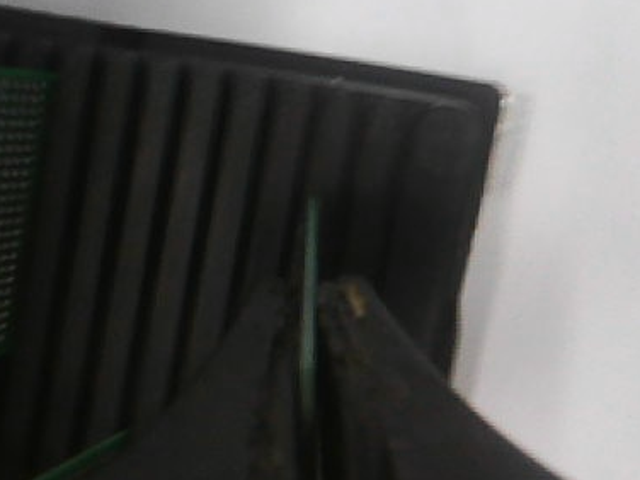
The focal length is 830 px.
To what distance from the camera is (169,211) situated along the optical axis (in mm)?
177

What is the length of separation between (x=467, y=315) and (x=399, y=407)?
0.123m

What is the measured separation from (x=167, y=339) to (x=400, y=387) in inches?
3.79

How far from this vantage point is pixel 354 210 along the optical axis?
172 millimetres

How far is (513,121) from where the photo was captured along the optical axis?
0.202 metres

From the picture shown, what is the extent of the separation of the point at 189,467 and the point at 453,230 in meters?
0.106

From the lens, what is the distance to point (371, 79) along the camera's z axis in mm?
199

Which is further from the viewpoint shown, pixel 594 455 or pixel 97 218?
pixel 594 455

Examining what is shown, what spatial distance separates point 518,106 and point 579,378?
6.7cm

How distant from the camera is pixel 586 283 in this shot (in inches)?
8.04

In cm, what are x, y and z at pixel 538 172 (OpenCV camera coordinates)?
(5.3, -1.6, 20.2)

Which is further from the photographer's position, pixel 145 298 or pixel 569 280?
pixel 569 280

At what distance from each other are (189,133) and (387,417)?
0.334 feet

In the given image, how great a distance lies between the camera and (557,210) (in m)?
0.203

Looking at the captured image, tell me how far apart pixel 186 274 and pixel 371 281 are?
0.039 metres

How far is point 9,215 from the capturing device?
175 mm

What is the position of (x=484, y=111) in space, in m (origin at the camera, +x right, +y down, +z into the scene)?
(0.039, -0.031, 0.198)

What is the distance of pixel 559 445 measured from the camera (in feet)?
0.684

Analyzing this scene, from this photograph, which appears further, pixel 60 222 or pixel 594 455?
pixel 594 455

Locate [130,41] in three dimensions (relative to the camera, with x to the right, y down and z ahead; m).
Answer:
(-0.046, -0.048, 0.199)

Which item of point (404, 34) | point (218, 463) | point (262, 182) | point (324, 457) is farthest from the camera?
point (404, 34)

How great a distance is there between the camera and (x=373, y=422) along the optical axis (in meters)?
0.085

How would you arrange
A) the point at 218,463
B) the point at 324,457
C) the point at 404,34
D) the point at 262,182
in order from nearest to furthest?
the point at 218,463
the point at 324,457
the point at 262,182
the point at 404,34
